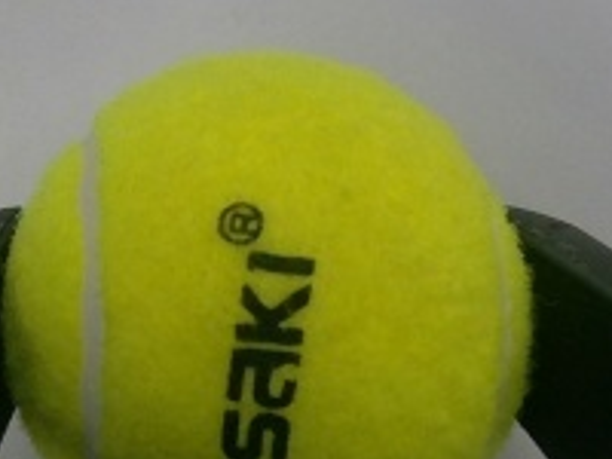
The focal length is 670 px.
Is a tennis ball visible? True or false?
True
